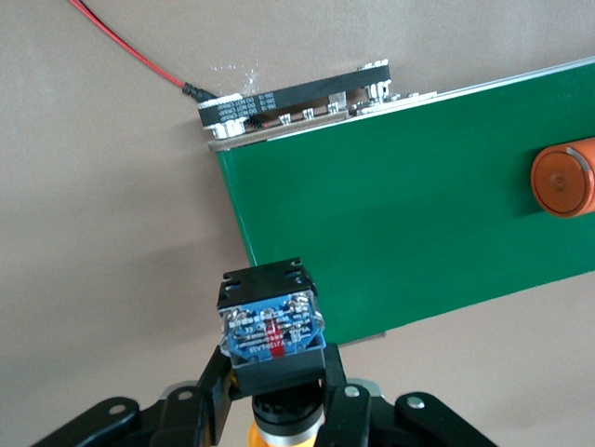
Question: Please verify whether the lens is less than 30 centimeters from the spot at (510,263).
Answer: Yes.

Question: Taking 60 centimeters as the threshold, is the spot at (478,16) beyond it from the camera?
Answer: No.

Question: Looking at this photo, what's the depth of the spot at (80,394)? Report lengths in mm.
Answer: Roughly 319 millimeters.

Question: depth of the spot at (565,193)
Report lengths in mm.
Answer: Roughly 216 millimeters.

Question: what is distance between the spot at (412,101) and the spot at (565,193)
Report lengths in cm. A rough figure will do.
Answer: Roughly 11 centimeters.

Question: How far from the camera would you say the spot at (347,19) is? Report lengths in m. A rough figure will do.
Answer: Roughly 0.25 meters.

